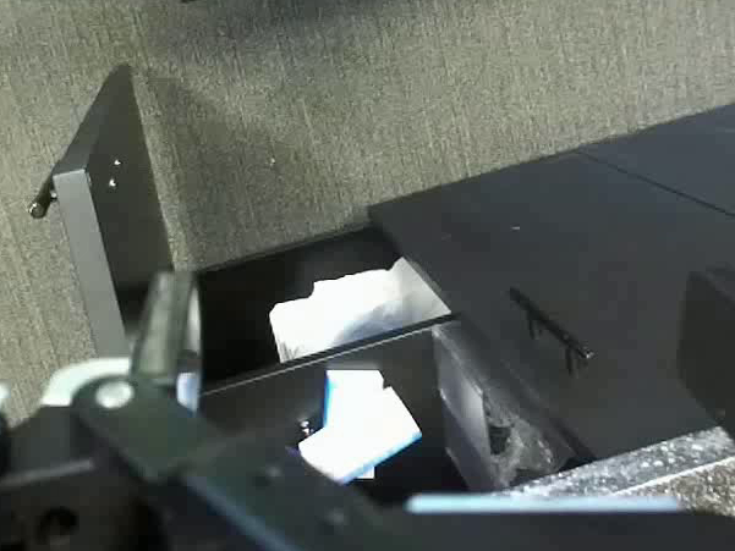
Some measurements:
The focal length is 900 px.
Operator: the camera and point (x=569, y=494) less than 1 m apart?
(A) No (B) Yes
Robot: B
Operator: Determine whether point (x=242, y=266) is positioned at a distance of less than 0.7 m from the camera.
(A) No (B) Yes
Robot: A
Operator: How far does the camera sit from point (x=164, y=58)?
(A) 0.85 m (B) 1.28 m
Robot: B
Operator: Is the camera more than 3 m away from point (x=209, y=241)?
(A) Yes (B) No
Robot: B
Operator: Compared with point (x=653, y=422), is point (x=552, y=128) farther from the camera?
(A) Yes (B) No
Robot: A
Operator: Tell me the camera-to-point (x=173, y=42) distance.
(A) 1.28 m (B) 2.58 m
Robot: A
